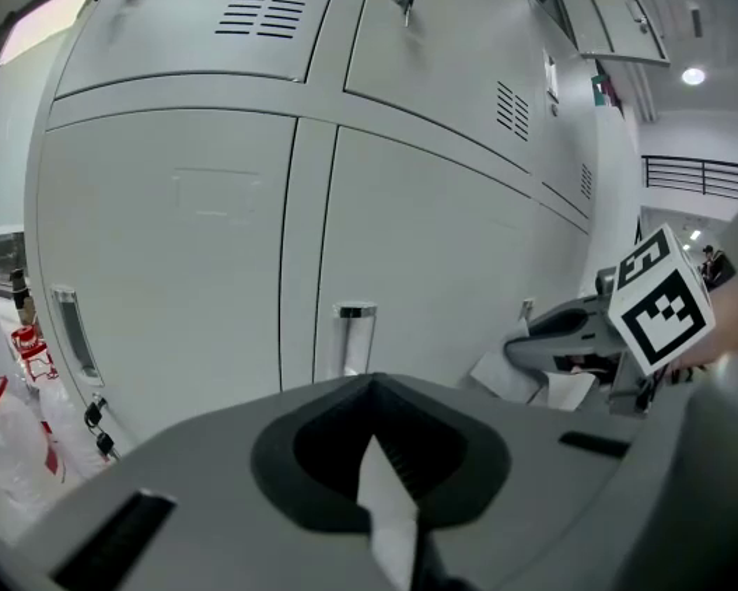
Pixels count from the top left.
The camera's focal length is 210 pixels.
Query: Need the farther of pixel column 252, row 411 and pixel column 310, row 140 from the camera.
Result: Pixel column 310, row 140, by depth.
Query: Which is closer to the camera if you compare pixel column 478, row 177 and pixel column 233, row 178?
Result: That's pixel column 233, row 178.
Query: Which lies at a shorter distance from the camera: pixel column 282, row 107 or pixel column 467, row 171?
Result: The closer one is pixel column 282, row 107.
